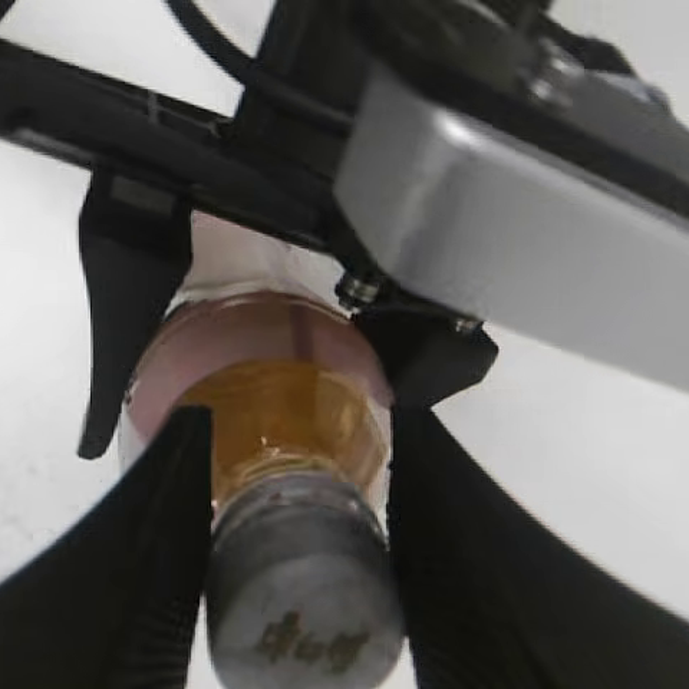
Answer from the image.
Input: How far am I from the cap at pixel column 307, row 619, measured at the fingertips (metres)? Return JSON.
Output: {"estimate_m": 0.030}
